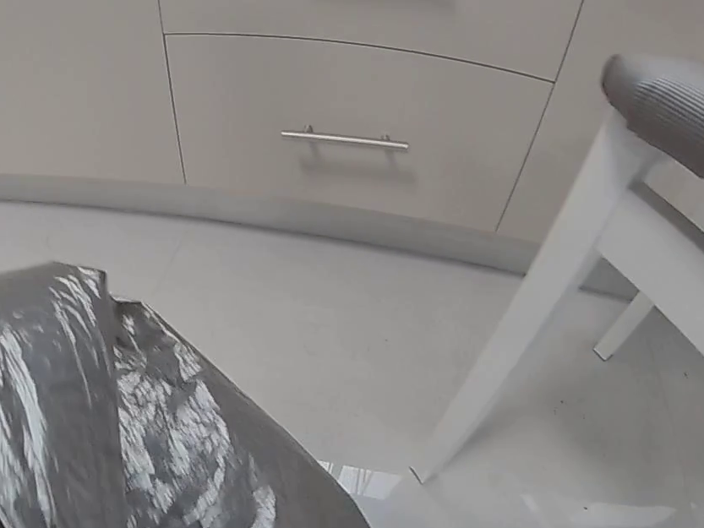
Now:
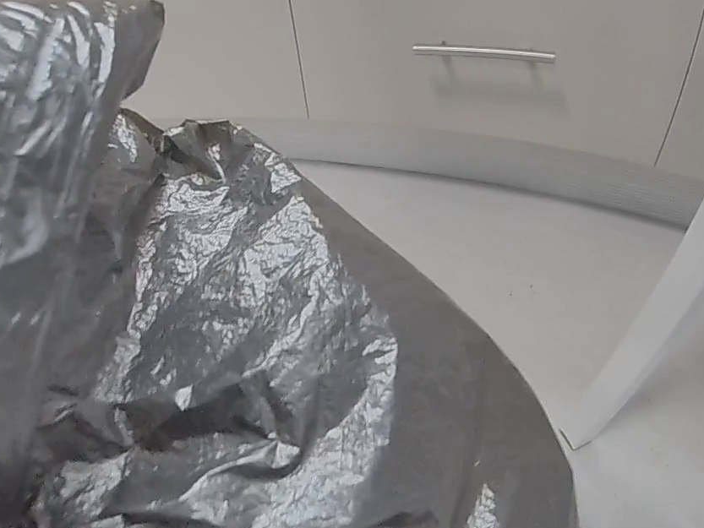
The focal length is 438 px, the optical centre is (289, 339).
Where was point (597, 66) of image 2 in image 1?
[445, 152]
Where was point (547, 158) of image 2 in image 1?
[401, 222]
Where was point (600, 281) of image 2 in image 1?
[445, 332]
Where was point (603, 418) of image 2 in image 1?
[447, 455]
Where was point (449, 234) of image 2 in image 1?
[313, 293]
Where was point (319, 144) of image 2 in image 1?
[195, 204]
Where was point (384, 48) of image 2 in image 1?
[256, 129]
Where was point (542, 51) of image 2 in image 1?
[397, 138]
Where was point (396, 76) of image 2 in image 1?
[267, 154]
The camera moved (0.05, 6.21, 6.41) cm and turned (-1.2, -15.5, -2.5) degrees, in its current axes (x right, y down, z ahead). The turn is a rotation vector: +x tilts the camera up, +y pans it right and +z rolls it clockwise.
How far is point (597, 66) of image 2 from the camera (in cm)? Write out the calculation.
Match in image 1: (445, 152)
Lens distortion: too large to triangulate
Estimated depth: about 36.3 cm
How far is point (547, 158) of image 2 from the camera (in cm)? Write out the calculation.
Match in image 1: (401, 222)
Lens distortion: too large to triangulate
Estimated depth: about 51.1 cm
